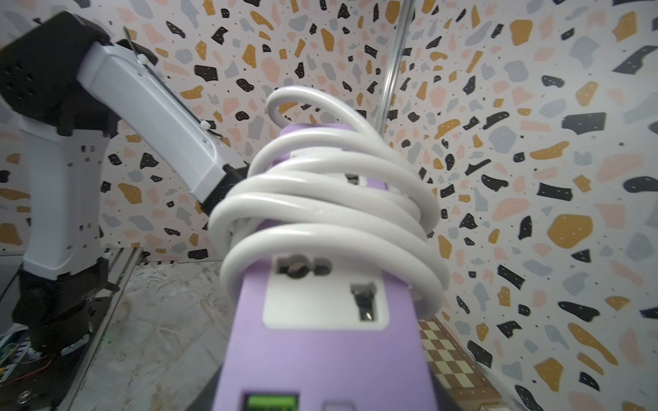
Q1. Point to any strip, then give the depth in cm.
A1. (x=320, y=348), 5.4cm

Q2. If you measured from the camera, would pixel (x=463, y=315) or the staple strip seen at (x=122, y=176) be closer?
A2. This image doesn't seem to have a staple strip in it.

